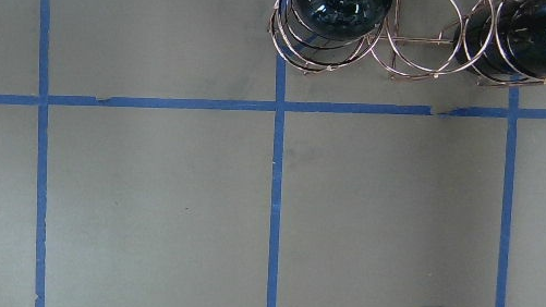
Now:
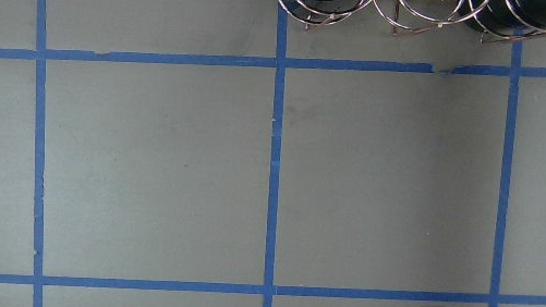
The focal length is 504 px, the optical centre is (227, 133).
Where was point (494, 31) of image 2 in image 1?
[490, 76]
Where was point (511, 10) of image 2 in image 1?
[506, 59]
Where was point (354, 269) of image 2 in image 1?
out of view
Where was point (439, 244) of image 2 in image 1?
[441, 286]
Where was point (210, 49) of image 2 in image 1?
[210, 93]
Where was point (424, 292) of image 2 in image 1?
out of view
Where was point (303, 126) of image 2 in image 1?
[303, 169]
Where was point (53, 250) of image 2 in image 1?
[55, 295]
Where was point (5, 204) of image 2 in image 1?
[7, 248]
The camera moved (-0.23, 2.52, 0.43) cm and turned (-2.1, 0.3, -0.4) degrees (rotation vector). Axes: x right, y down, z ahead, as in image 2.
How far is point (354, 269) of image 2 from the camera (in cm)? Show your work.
Match in image 1: out of view, so can't triangulate
Depth by eye ≈ 53.1 cm
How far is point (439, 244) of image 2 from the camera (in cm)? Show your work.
Match in image 1: (441, 286)
Lens distortion: small
With the camera's turn undone = (441, 286) rotated by (2.1, -0.3, 0.4) degrees = (435, 267)
Shift in y = 267 - 244 = 23 px
Pixels from centre = 267 - 133 = 134 px
Depth = (focal length × move down - pixels from centre × move ahead) / shift = (504 × 2.52 - 134 × 0.43) / 23 = (1270.08 - 57.62) / 23 = 1212.46 / 23 = 52.7 cm
